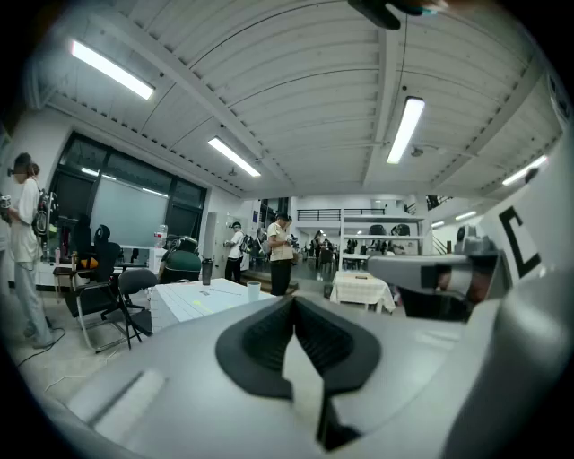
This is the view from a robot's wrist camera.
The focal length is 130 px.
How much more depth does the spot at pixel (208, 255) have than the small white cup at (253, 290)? Approximately 2.29 m.
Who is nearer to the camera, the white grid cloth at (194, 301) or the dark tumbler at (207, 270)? The white grid cloth.
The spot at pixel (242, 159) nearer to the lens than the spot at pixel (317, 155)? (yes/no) Yes.
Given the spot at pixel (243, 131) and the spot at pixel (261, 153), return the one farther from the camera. The spot at pixel (261, 153).
